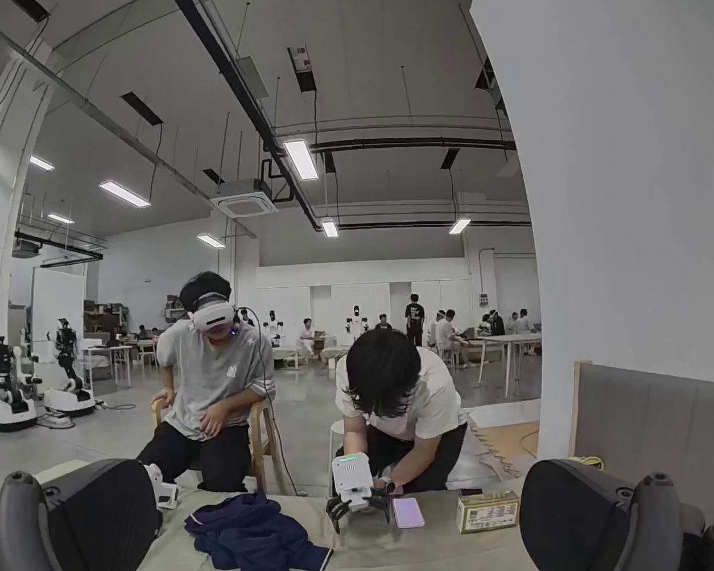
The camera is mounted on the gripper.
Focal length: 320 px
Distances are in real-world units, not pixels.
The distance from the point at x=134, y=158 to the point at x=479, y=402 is 8.413 meters.
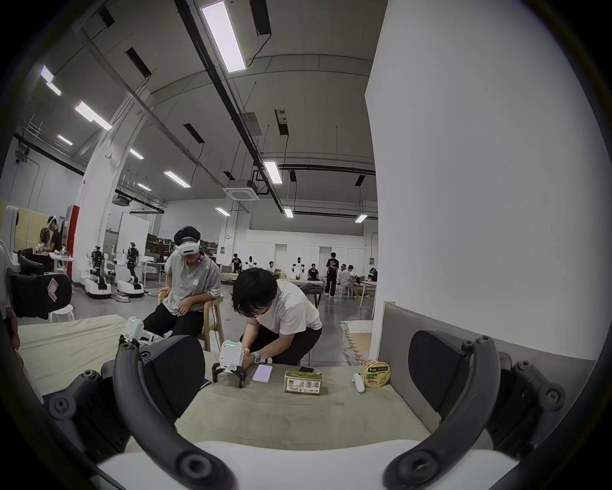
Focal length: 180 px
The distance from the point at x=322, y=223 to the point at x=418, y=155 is 8.336 meters.
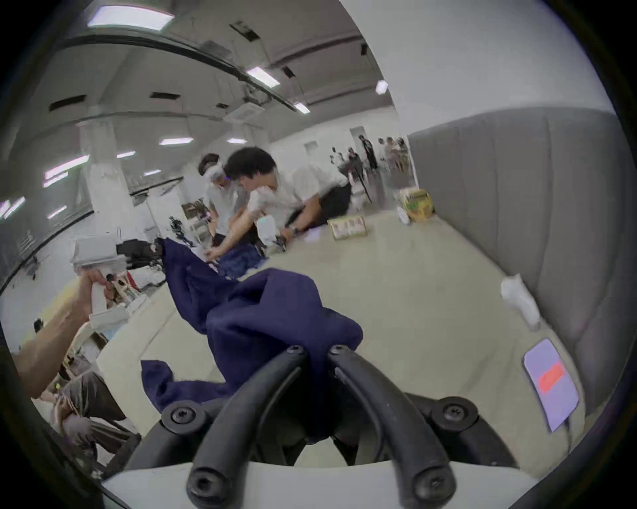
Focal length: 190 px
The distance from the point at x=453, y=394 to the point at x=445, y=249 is 0.440 meters.
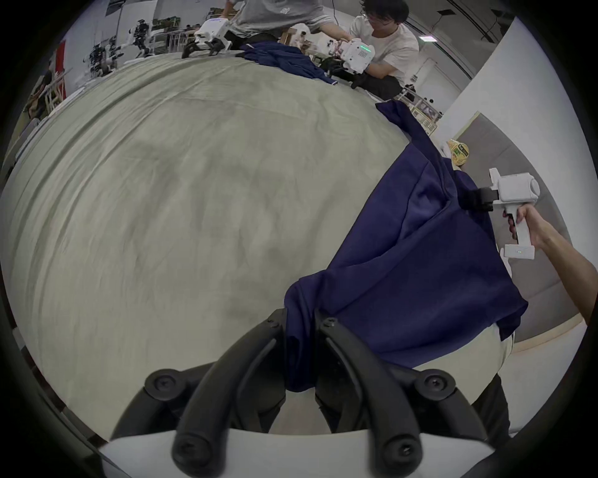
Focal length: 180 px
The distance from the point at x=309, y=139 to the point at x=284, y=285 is 0.167 meters.
